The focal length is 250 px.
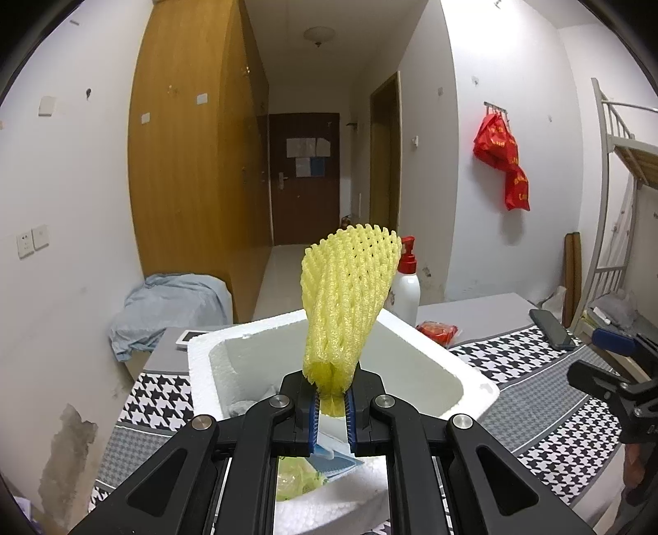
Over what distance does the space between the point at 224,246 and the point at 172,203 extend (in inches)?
15.73

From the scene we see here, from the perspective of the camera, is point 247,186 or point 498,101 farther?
point 247,186

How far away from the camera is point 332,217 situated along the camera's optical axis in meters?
3.836

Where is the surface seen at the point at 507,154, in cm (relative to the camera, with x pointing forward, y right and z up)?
(102.3, 99.5, 73.9)

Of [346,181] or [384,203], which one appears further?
[346,181]

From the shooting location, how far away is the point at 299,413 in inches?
3.02

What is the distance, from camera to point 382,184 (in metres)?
2.612

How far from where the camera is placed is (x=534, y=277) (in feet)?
5.052

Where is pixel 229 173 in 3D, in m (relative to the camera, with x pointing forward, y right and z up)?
(1.317, -0.606, 0.669)

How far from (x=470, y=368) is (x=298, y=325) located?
14.9cm

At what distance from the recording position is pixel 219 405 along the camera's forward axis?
13.1 centimetres

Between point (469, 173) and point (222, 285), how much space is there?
1.523m

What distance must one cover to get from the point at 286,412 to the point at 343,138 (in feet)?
13.063

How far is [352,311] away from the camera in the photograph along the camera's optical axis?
0.097 metres

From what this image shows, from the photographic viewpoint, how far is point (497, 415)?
0.880 feet

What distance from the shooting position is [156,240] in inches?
47.00

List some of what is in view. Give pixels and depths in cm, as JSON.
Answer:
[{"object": "open white polystyrene box", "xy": [472, 382], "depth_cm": 14.2}]
